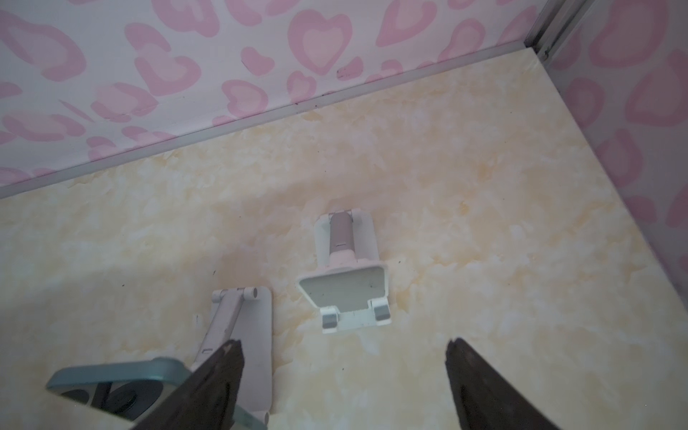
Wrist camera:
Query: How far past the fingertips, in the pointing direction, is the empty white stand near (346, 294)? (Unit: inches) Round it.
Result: 3
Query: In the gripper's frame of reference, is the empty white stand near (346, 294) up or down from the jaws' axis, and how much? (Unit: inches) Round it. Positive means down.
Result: 2
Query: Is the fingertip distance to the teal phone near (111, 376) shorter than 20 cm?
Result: yes
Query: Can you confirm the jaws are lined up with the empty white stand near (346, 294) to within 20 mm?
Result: no
